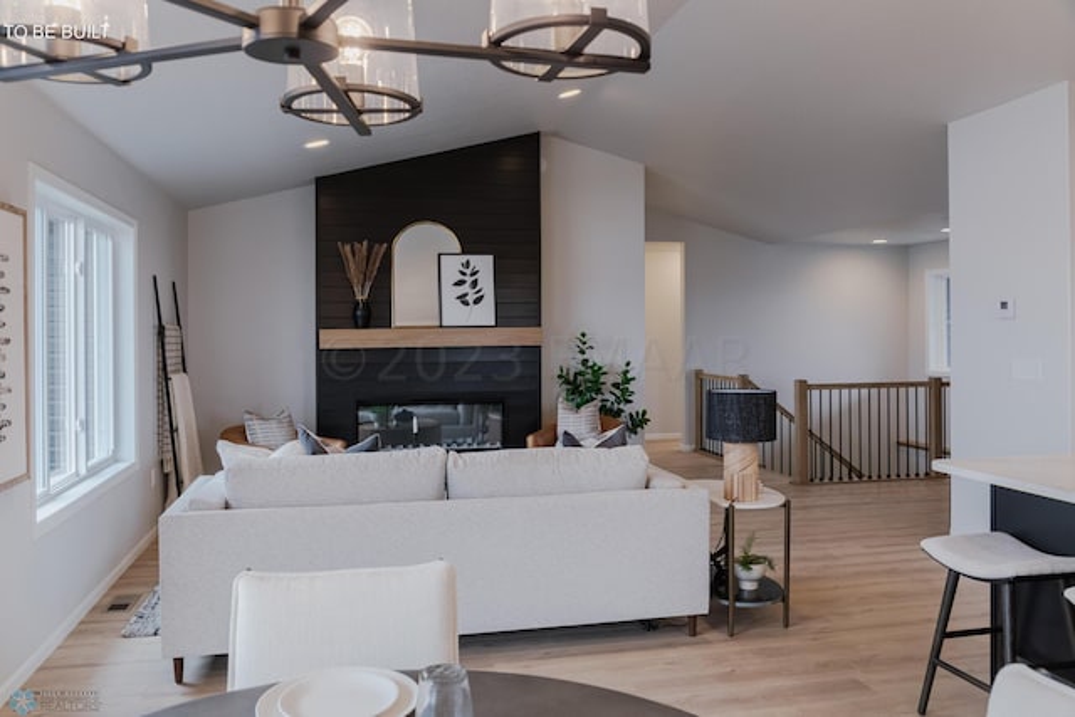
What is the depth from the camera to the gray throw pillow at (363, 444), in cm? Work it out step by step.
Opposite edges: (345, 452), (379, 434)
Physical size parallel to the image plane ≈ 19.7 cm
Size in the image = √((379 − 345)² + (452 − 434)²) = 38 px
Focal length ≈ 800 px
Distance from the camera = focal length × physical size / size in the image = 800 × 19.7 / 38 = 414.7 cm
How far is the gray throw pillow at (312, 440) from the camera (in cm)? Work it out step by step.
Opposite edges: (297, 426), (325, 454)
Physical size parallel to the image plane ≈ 20.6 cm
Size in the image = √((325 − 297)² + (454 − 426)²) = 40 px
Distance from the camera = focal length × physical size / size in the image = 800 × 20.6 / 40 = 412.0 cm
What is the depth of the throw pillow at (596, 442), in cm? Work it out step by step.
Opposite edges: (558, 442), (627, 435)
Physical size parallel to the image plane ≈ 36.8 cm
Size in the image = √((627 − 558)² + (442 − 435)²) = 69 px
Distance from the camera = focal length × physical size / size in the image = 800 × 36.8 / 69 = 426.7 cm
